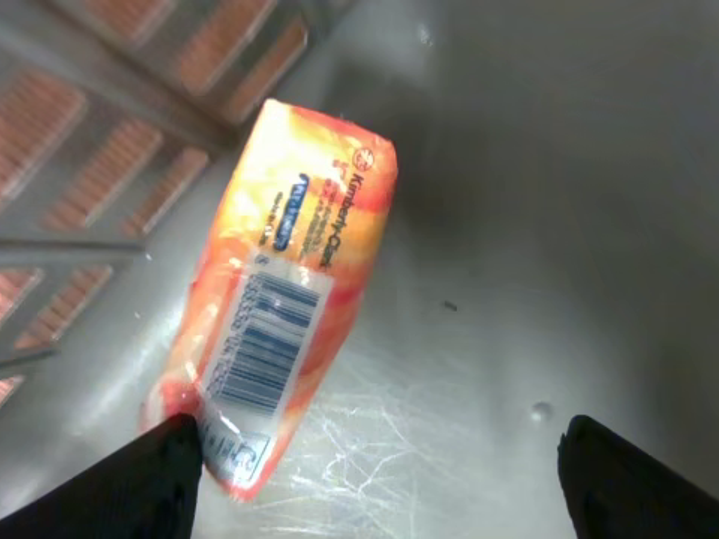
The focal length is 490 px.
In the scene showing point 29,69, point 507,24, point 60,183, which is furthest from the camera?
point 507,24

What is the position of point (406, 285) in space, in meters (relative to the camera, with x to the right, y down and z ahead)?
(0.014, 0.005, 0.141)

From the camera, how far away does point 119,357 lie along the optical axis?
5.48 inches

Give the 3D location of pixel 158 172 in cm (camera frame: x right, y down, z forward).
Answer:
(-4.4, -2.1, 10.8)

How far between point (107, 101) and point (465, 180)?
92 mm

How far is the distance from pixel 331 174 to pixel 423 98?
0.061 meters

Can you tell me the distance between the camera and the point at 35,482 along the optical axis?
0.145m

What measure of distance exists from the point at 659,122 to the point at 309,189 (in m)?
0.110

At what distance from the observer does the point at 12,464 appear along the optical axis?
143mm

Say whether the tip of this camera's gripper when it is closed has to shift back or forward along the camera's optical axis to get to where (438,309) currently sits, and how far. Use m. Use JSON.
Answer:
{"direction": "forward", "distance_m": 0.046}

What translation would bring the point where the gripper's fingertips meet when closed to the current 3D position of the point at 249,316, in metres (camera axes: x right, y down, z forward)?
(-0.022, -0.025, -0.008)

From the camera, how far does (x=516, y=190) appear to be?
0.137 metres

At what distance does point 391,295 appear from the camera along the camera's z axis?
141 millimetres

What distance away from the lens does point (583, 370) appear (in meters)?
0.142

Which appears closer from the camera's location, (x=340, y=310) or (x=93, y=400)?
(x=340, y=310)

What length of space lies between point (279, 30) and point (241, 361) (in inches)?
2.77

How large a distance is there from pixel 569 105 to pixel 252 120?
0.088 metres

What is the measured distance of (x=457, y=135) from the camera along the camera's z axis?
0.136 meters

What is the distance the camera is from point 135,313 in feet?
0.448

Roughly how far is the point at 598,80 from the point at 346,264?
0.322 feet

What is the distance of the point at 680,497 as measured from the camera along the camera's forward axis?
0.201 feet

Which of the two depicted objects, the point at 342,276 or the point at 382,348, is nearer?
the point at 342,276

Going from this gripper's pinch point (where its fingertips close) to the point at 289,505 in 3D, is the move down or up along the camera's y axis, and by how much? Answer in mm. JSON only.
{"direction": "down", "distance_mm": 38}

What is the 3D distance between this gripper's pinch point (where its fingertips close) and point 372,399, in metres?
0.049

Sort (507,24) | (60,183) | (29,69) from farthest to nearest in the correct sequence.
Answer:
(507,24)
(60,183)
(29,69)

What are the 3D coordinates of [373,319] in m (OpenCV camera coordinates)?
(0.004, 0.015, 0.142)

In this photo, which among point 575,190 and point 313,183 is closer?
point 313,183
